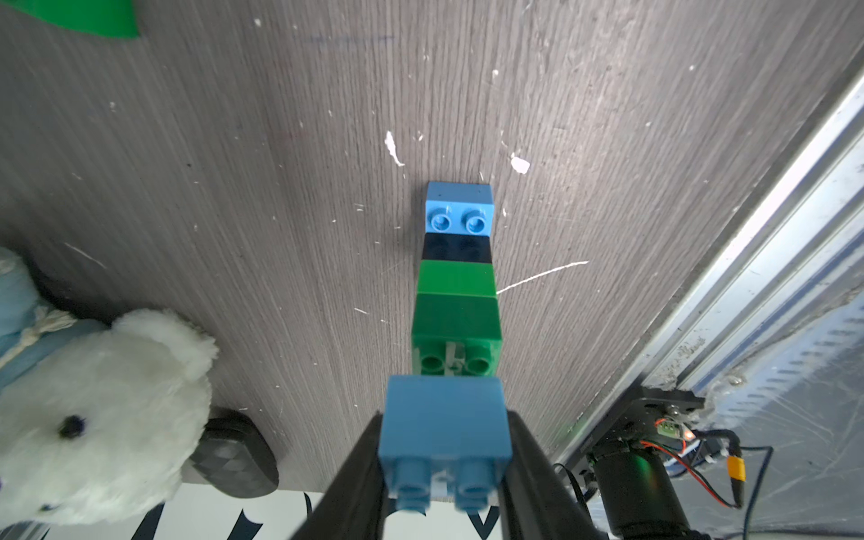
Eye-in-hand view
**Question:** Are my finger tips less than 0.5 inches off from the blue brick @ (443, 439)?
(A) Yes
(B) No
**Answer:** B

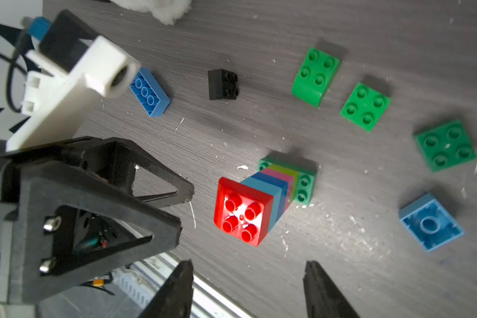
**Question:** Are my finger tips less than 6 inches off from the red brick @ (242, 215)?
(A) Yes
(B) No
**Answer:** A

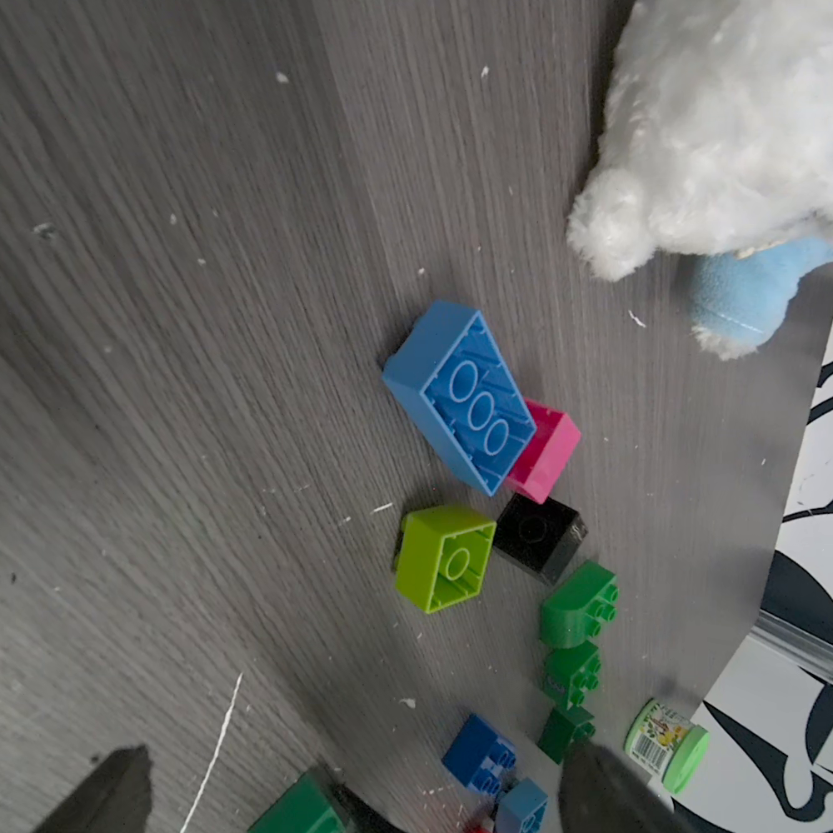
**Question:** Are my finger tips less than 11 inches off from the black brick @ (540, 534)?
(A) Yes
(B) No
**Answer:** A

